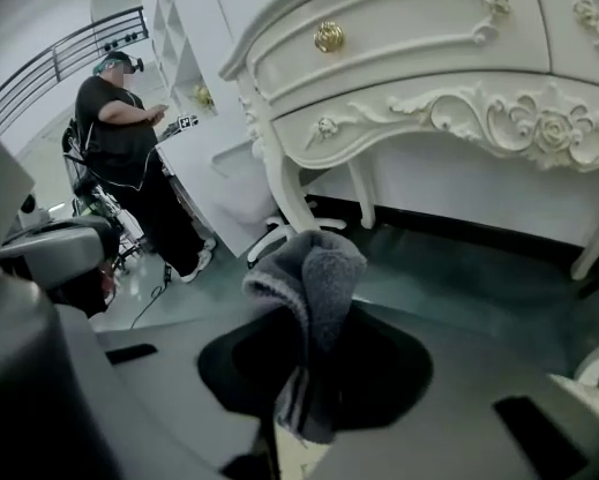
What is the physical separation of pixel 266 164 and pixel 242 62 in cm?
22.2

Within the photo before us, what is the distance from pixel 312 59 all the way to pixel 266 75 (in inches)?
3.49

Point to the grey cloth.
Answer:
[314, 269]

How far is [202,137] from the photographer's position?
0.735 meters

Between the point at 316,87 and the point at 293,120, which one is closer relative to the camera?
the point at 316,87

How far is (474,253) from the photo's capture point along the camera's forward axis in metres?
0.494

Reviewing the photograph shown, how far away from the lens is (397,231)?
2.427ft

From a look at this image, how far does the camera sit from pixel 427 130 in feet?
0.423

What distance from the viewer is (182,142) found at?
0.688m

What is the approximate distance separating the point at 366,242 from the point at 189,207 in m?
1.694

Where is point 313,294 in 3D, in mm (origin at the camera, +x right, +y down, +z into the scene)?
(6, 26, 82)

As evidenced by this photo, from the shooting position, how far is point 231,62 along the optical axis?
21.2 centimetres

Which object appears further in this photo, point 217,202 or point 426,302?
point 217,202

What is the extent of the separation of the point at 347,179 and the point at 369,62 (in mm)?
693

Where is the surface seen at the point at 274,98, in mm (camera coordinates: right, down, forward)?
(-42, -202, 203)

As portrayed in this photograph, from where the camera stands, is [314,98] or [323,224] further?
[323,224]

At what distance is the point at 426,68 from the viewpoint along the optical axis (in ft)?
0.283

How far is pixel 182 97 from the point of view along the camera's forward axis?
1.025 m
